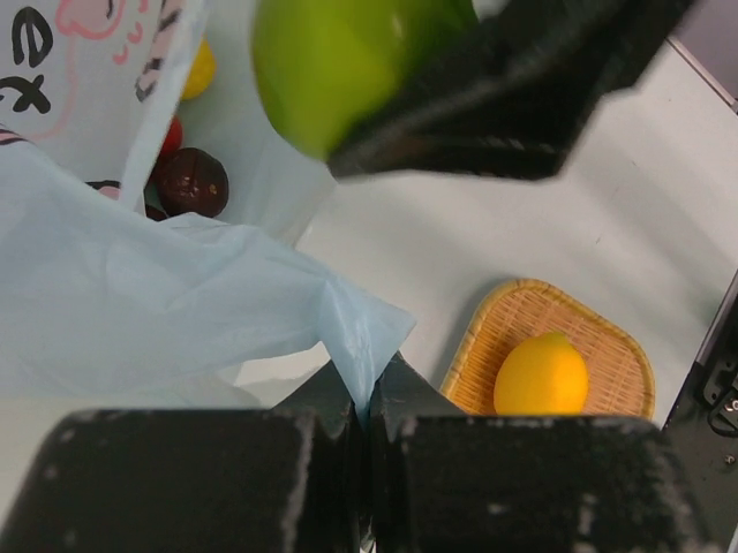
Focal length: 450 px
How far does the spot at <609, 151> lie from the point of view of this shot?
46.8 cm.
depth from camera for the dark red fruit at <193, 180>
31.2 cm.
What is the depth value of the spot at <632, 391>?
41.7 cm.
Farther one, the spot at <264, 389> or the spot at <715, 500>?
The spot at <715, 500>.
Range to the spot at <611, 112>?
47.7 cm.
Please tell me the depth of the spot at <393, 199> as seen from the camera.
39.0 cm.
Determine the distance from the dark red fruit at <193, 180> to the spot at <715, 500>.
56.2 cm.
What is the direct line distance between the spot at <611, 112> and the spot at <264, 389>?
44.8 cm.
